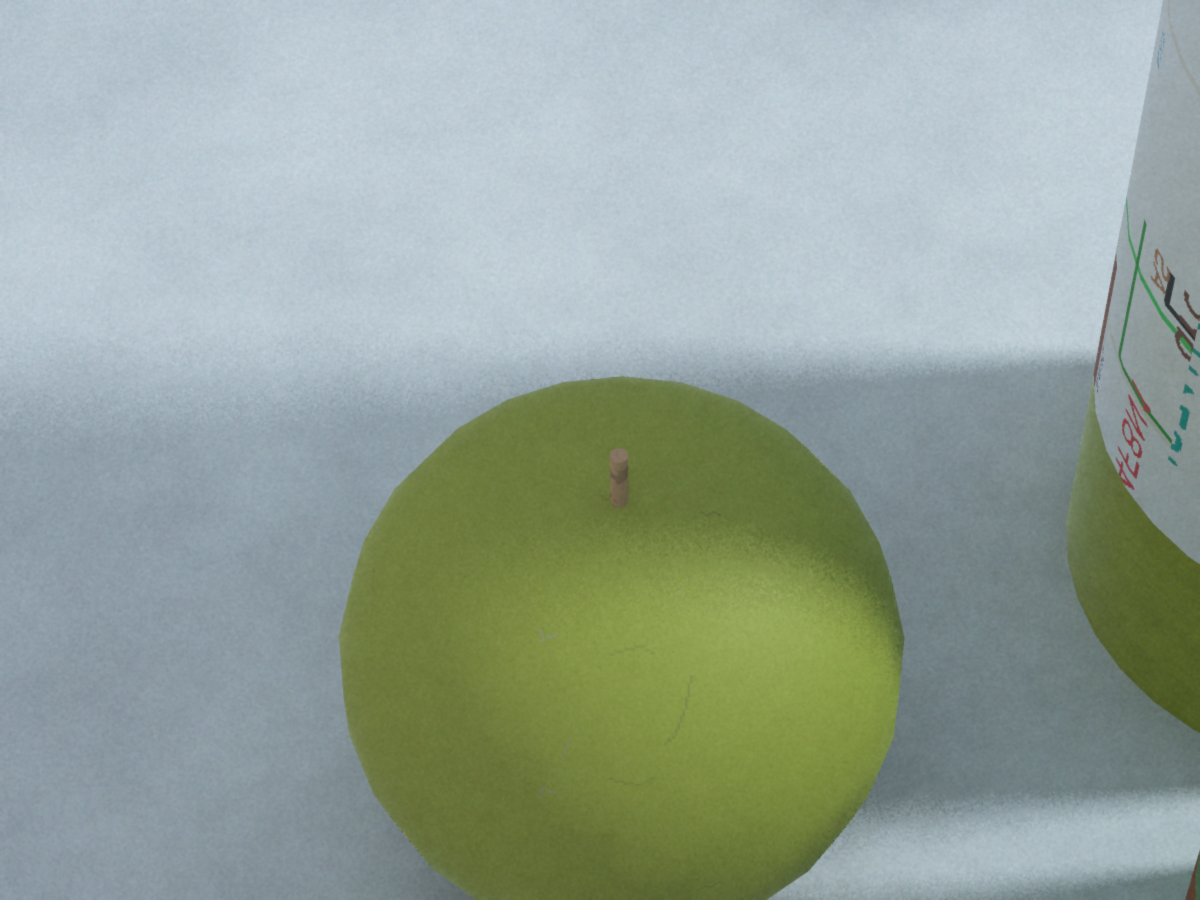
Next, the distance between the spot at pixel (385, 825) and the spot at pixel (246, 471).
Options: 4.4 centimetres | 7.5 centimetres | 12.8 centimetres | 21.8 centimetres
7.5 centimetres
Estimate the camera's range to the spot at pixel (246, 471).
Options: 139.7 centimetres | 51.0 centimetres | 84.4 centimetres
51.0 centimetres
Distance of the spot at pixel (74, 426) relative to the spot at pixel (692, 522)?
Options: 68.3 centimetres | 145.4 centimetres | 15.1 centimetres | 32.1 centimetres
15.1 centimetres
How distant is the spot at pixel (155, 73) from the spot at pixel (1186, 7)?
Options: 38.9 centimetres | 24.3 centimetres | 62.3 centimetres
24.3 centimetres
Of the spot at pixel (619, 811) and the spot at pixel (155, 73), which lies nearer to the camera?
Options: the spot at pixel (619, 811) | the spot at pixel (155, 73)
the spot at pixel (619, 811)
